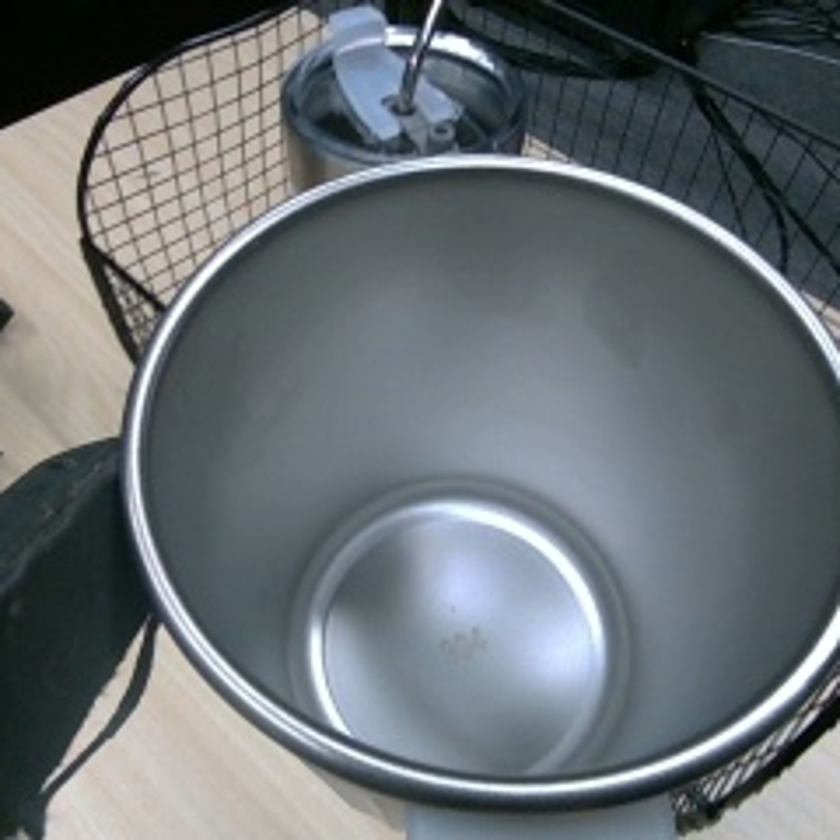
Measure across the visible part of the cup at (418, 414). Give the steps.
True size ~ 8.0 cm
Opposite edges: (227, 246), (775, 726)
Size in pixels = sqrt((775 - 227)**2 + (726 - 246)**2) = 728 px
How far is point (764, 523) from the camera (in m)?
0.098
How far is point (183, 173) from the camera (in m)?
0.507
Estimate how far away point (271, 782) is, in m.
0.299
